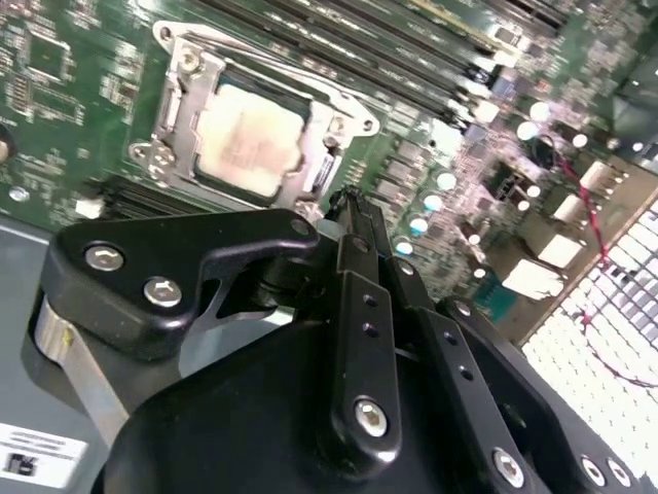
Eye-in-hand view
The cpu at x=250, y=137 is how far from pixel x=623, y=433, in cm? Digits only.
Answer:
18.9
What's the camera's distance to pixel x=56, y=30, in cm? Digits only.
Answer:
17.0
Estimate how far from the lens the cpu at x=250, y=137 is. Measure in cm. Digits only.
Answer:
18.4
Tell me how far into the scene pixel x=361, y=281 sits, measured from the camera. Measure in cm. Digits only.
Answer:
10.1
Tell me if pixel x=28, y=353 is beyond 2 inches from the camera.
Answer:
yes
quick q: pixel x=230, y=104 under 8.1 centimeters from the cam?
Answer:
no
